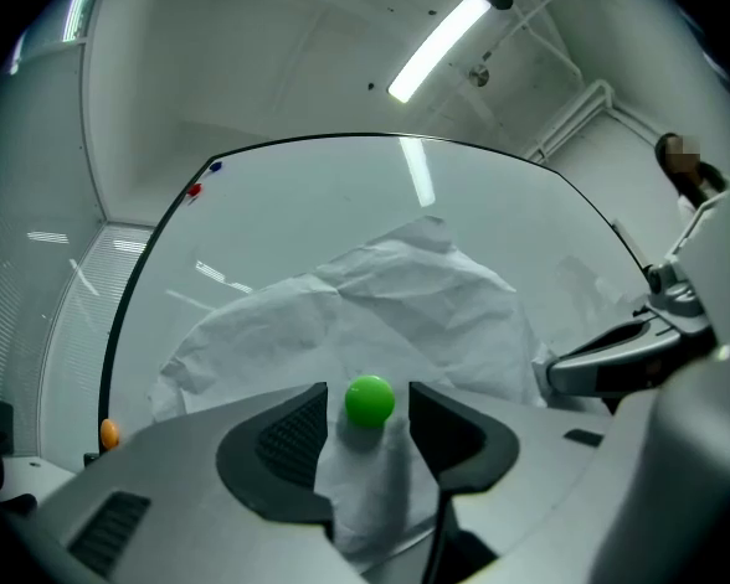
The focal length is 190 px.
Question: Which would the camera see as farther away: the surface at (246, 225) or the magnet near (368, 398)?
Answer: The surface at (246, 225).

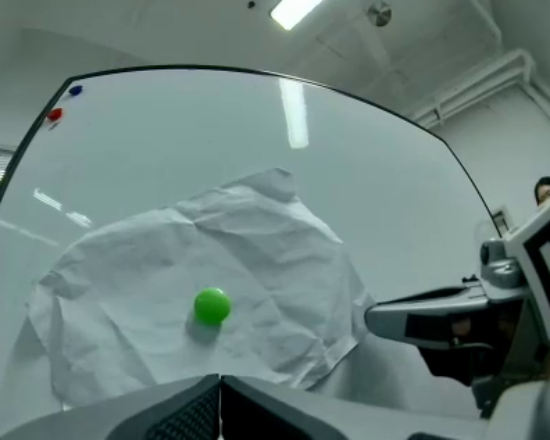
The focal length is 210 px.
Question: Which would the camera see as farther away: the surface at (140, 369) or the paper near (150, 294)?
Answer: The paper near (150, 294).

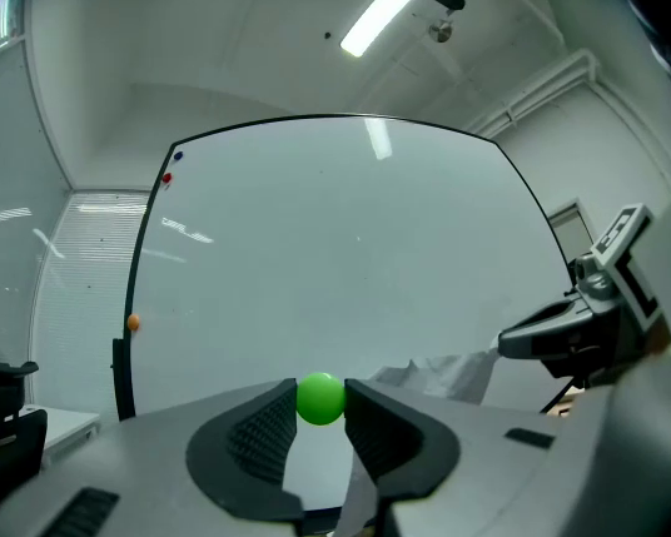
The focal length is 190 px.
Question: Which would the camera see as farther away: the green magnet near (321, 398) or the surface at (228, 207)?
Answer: The surface at (228, 207).

